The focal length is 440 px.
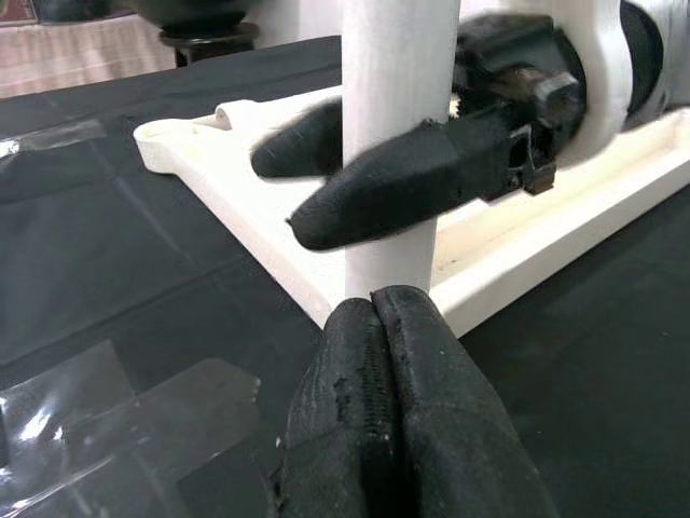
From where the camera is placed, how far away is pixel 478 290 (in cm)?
24.7

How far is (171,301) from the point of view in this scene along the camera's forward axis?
28.8 cm

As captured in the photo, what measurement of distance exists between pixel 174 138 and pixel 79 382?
25.8cm

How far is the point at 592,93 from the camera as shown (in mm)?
144

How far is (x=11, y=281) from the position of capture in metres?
0.301

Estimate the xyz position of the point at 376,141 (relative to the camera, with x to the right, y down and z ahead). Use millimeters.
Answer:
(8, -38, 139)

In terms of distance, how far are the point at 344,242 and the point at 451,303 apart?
0.415 feet

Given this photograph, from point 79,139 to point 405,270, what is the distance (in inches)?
18.89

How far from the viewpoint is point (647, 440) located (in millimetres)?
220

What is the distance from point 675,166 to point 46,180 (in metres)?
0.569

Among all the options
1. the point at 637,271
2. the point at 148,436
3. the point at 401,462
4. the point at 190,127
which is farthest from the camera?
the point at 190,127

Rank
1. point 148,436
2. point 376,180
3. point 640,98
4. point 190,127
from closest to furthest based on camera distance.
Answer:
1. point 376,180
2. point 640,98
3. point 148,436
4. point 190,127

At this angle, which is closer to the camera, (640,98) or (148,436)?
(640,98)

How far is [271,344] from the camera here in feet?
0.853

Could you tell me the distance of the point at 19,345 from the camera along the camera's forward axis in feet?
0.840

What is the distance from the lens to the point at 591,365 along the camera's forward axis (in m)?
0.256

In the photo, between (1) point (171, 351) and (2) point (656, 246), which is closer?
(1) point (171, 351)

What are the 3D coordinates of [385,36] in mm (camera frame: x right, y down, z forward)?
(9, -64, 124)

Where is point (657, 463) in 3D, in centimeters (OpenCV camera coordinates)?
(14.5, 9.6, 21.1)

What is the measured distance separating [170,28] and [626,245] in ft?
3.586

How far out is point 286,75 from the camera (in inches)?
27.74

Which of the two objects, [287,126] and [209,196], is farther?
[209,196]

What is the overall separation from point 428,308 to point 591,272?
0.287 metres
